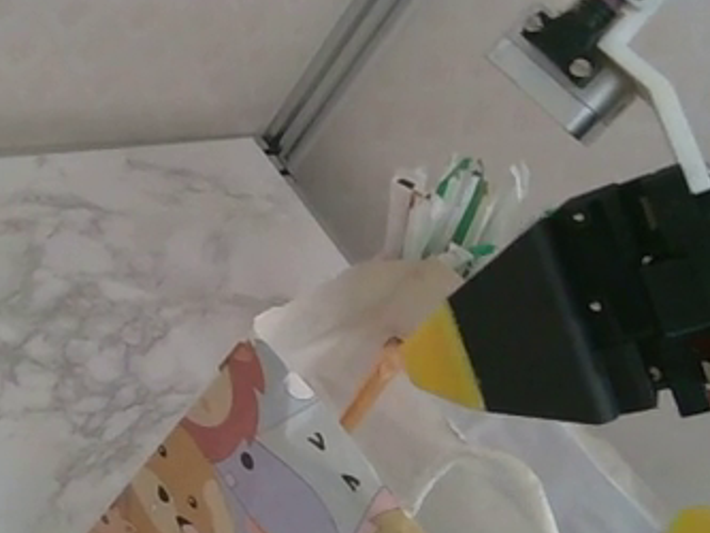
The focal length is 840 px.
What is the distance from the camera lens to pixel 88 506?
477 millimetres

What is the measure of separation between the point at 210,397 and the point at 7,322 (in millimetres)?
309

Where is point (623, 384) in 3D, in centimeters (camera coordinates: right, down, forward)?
(7.2, 3.3, 24.0)

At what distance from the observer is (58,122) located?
670 millimetres

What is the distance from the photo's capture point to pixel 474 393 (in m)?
0.26

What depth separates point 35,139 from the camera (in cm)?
66.6

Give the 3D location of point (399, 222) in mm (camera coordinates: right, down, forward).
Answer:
(26, -26, 518)

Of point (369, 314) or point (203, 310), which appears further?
point (203, 310)

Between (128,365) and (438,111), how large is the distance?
399 millimetres

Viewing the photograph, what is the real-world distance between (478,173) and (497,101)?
0.23 meters

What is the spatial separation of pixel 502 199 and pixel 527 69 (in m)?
0.30

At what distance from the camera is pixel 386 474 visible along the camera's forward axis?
38.6 cm

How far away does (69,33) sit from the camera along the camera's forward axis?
59.9 centimetres

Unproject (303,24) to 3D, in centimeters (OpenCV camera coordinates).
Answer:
(-4.9, -22.6, 78.6)

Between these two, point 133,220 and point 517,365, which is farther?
point 133,220

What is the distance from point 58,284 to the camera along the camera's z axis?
572 millimetres

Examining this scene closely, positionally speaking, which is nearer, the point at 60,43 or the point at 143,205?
the point at 60,43

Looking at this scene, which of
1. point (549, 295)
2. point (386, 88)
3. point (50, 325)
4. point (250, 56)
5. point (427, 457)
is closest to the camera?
point (549, 295)

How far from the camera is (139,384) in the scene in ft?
1.83

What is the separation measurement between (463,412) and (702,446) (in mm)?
428

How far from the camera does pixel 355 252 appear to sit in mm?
891

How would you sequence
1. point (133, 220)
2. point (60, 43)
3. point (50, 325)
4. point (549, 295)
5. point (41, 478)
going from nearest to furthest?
point (549, 295) → point (41, 478) → point (50, 325) → point (60, 43) → point (133, 220)

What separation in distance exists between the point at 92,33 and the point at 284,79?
10.32 inches
